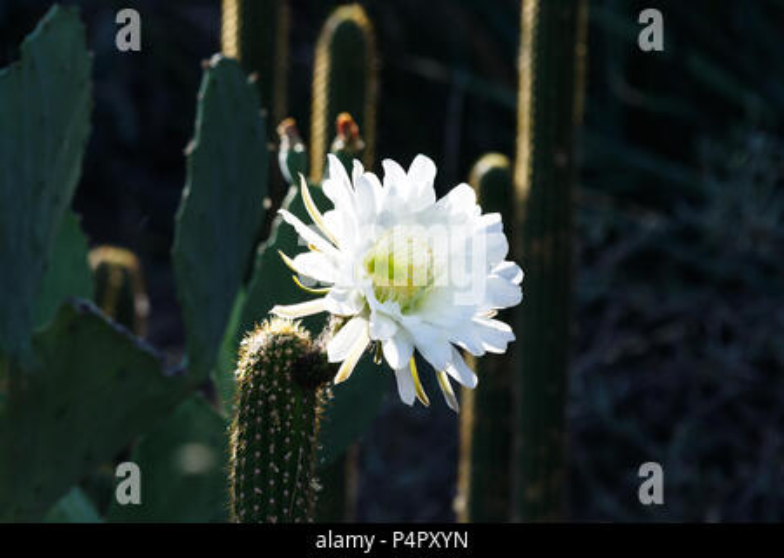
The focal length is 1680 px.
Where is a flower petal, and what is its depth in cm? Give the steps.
Location: (309, 234)
Edge pixels: (279, 210), (337, 255)
Apparent size = √((337 − 279)² + (255 − 210)²) = 73 px
Real size ≈ 4.5 cm
Depth = focal length × real size / apparent size = 1680 × 4.5 / 73 = 103.6 cm
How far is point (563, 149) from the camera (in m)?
1.78
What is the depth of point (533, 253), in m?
1.77
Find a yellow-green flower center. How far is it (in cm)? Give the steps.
Location: (401, 267)
Edge pixels: (401, 227), (401, 309)
Apparent size = 309 − 227 = 82 px
Real size ≈ 5.1 cm
Depth = focal length × real size / apparent size = 1680 × 5.1 / 82 = 104.5 cm
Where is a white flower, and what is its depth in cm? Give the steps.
Location: (406, 272)
Edge pixels: (302, 178), (481, 354)
Apparent size = √((481 − 302)² + (354 − 178)²) = 251 px
Real size ≈ 15.7 cm
Depth = focal length × real size / apparent size = 1680 × 15.7 / 251 = 105.1 cm
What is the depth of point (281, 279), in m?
1.30
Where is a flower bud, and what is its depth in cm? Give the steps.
Location: (291, 152)
Edge pixels: (286, 119), (295, 182)
Apparent size = √((295 − 286)² + (182 − 119)²) = 64 px
Real size ≈ 5.0 cm
Depth = focal length × real size / apparent size = 1680 × 5.0 / 64 = 131.2 cm
